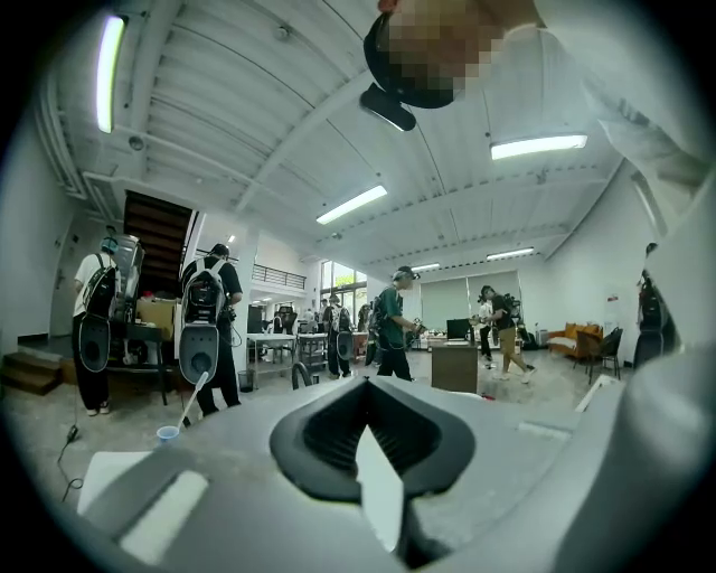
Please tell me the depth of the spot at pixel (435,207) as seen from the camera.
Roughly 2.22 metres.
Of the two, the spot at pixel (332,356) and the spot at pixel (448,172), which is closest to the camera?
The spot at pixel (448,172).
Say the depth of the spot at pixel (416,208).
Roughly 2.39 metres.
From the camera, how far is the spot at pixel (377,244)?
Roughly 3.83 metres.
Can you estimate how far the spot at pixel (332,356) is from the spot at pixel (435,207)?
Roughly 2.92 metres.
